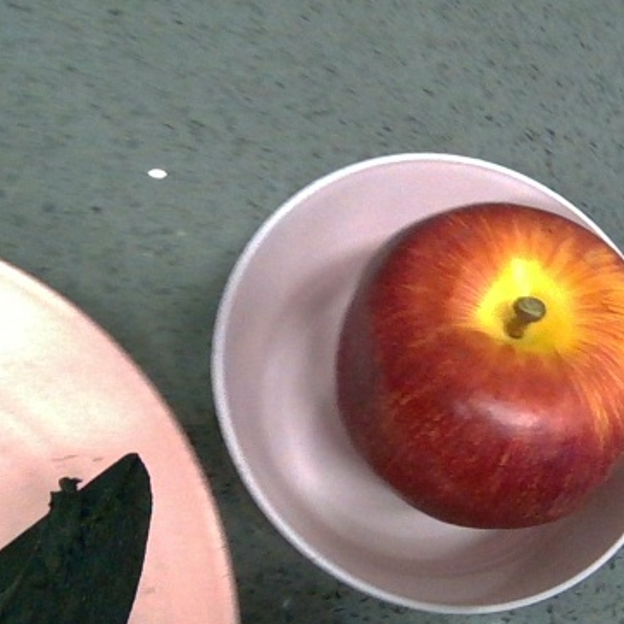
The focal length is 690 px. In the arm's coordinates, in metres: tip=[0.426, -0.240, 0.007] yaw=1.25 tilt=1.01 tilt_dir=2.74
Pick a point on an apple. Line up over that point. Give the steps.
Apple: at (495, 345)
Where the gripper would land: (362, 565)
Error right in the picture ~ 0.021 m
Error up in the picture ~ 0.039 m
Picture right, in the arm's axes = (cos(yaw), sin(yaw)) = (cos(1.25), sin(1.25)) = (0.315, 0.949)
Picture up, in the arm's axes = (-sin(yaw), cos(yaw)) = (-0.949, 0.315)
Move = error right * picture right + error up * picture up = 0.021 * (0.315, 0.949) + 0.039 * (-0.949, 0.315) = (-0.030, 0.032) m
Target = tip + move = (0.426, -0.240) + (-0.030, 0.032) = (0.396, -0.208) m
Length of the move = sqrt((-0.030)**2 + 0.032**2) = 0.044 m
Already lined up (within 0.02 m)? 0.044 >= 0.02, so no
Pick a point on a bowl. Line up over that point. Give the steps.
Bowl: at (295, 274)
Where the gripper would land: (362, 565)
Error right in the picture ~ -0.021 m
Error up in the picture ~ 0.077 m
Picture right, in the arm's axes = (cos(yaw), sin(yaw)) = (cos(1.25), sin(1.25)) = (0.315, 0.949)
Picture up, in the arm's axes = (-sin(yaw), cos(yaw)) = (-0.949, 0.315)
Move = error right * picture right + error up * picture up = -0.021 * (0.315, 0.949) + 0.077 * (-0.949, 0.315) = (-0.080, 0.004) m
Target = tip + move = (0.426, -0.240) + (-0.080, 0.004) = (0.346, -0.236) m
Length of the move = sqrt((-0.080)**2 + 0.004**2) = 0.080 m
Already lined up (within 0.02 m)? 0.080 >= 0.02, so no
